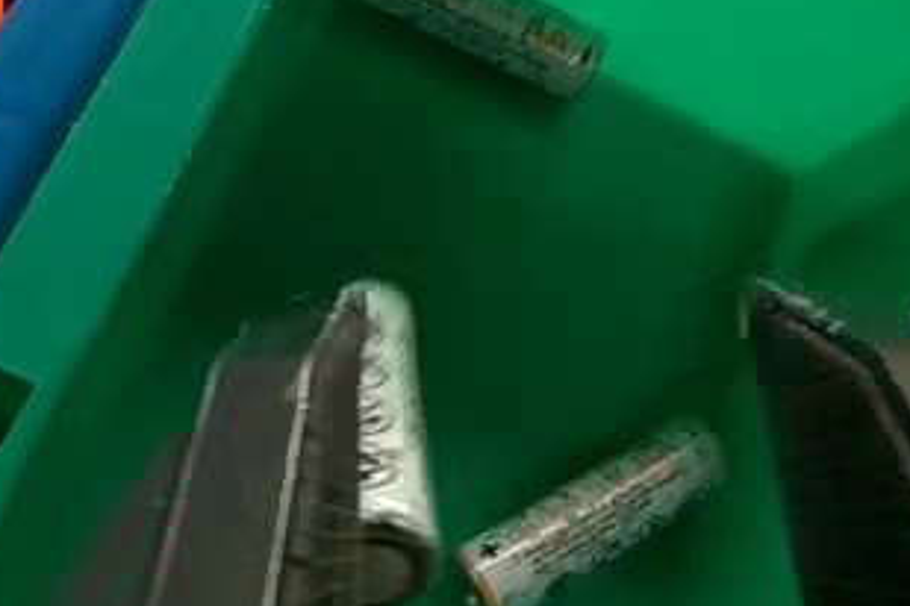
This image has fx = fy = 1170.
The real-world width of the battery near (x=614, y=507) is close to 0.5 in.
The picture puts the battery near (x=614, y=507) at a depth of 7.2 in.
